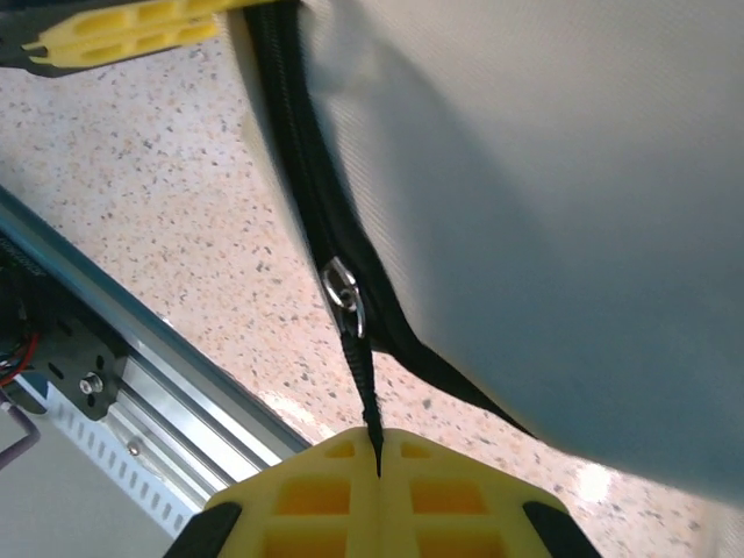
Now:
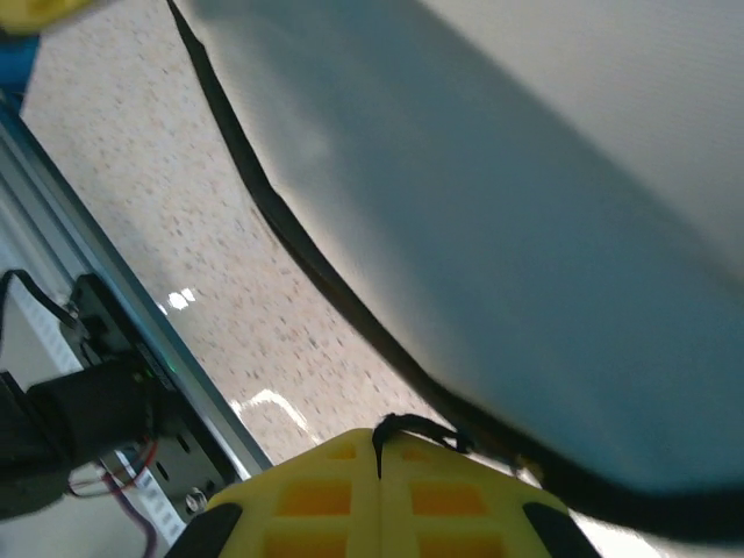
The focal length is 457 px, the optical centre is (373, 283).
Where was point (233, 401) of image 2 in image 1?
[99, 258]
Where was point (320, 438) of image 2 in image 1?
[183, 254]
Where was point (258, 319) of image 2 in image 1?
[94, 147]
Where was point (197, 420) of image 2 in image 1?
[73, 298]
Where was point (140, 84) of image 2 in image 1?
out of view
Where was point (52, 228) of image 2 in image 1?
out of view
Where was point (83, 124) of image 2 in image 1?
out of view
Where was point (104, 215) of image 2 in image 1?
out of view
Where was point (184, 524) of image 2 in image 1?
[97, 428]
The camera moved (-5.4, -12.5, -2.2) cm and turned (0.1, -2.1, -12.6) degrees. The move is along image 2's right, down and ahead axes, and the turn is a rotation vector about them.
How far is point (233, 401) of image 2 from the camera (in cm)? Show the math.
Match in image 1: (99, 258)
Lens distortion: small
With the camera's turn undone = (99, 258) rotated by (-0.1, 2.1, 12.6) degrees = (133, 203)
Parallax in y = 203 − 401 = -198 px
Pixels from centre = 203 − 283 = -80 px
Depth = (focal length × move down − pixels from centre × move ahead) ÷ parallax = (457 × (-12.5) − (-80) × (-2.2)) ÷ (-198) = (-5712.5 − 176) ÷ (-198) = -5888.5 ÷ (-198) = 29.7 cm
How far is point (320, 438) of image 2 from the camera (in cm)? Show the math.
Match in image 1: (183, 254)
Lens distortion: small
With the camera's turn undone = (183, 254) rotated by (-0.1, 2.1, 12.6) degrees = (213, 217)
Parallax in y = 217 − 438 = -221 px
Pixels from centre = 217 − 283 = -66 px
Depth = (focal length × move down − pixels from centre × move ahead) ÷ parallax = (457 × (-12.5) − (-66) × (-2.2)) ÷ (-221) = (-5712.5 − 145.2) ÷ (-221) = -5857.7 ÷ (-221) = 26.5 cm
